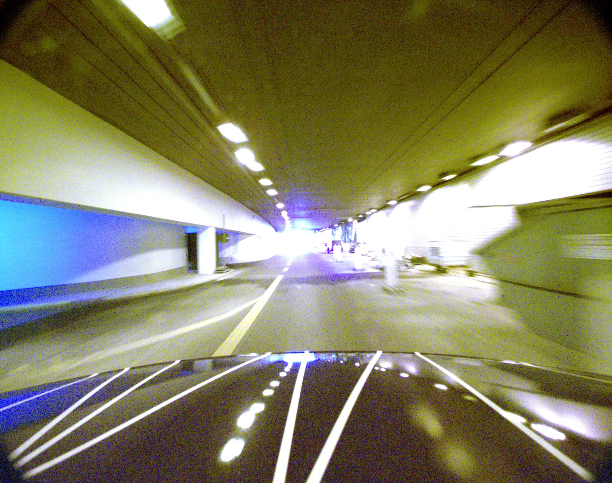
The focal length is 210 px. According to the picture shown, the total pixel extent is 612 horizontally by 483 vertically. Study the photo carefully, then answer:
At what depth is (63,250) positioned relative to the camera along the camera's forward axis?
260 inches

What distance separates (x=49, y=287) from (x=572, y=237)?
466 inches

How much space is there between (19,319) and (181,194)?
5294mm

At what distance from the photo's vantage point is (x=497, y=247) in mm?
3750

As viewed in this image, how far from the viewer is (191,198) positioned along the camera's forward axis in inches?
343

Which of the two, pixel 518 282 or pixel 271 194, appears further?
pixel 271 194

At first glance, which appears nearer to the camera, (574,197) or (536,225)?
(536,225)

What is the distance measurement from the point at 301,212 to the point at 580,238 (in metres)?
18.3

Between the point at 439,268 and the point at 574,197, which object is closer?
the point at 574,197

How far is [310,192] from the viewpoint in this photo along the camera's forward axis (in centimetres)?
1191

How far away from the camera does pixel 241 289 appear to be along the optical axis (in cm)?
804

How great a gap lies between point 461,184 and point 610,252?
28.6ft

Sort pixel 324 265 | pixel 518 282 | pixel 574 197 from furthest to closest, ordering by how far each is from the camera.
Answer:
pixel 324 265
pixel 574 197
pixel 518 282

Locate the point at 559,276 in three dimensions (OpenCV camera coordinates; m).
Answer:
(3.35, 0.44, 2.85)

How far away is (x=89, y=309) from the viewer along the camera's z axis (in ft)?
20.3

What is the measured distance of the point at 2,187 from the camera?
10.8 ft

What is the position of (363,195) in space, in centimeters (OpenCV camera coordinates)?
(350, -300, 1324)

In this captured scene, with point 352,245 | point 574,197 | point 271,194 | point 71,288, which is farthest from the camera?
point 352,245

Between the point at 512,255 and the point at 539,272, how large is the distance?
1.57ft

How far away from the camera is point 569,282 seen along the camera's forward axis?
281cm

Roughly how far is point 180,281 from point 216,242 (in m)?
2.63

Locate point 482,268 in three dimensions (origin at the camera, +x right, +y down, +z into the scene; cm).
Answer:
(344, 48, 422)

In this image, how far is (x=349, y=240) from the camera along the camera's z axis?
3122 cm
